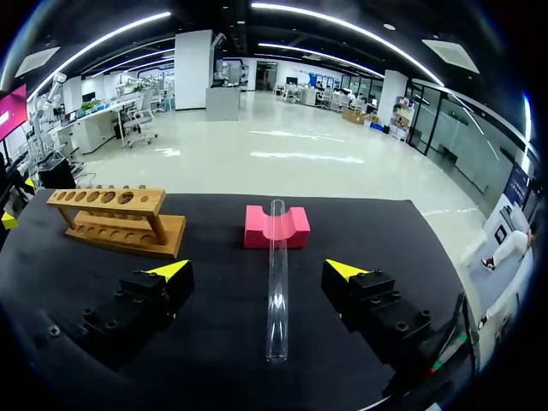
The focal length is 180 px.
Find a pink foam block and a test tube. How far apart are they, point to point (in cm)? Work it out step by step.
Pink foam block: pixel (295, 230), depth ≈ 21.4 cm
Test tube: pixel (276, 316), depth ≈ 15.1 cm
Difference in the image plane ≈ 8.2 cm
Depth difference = 21.4 − 15.1 = 6.3 cm
Total distance = √(difference in the image plane² + depth difference²) = √(8.2² + 6.3²) = 10.3 cm
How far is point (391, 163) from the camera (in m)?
2.766
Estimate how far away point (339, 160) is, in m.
2.498
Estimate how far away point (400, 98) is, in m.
3.744
